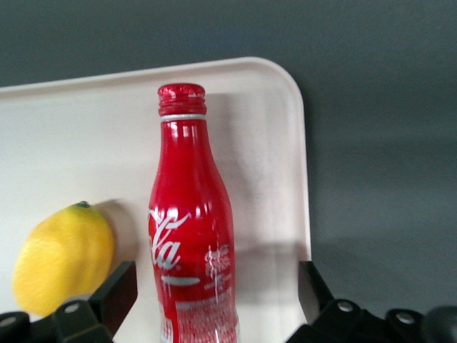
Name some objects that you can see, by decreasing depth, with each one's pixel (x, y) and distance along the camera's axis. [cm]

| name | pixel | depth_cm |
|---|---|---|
| white tray | [96, 140] | 20.7 |
| yellow lemon | [70, 254] | 17.0 |
| red coca-cola bottle | [191, 224] | 14.4 |

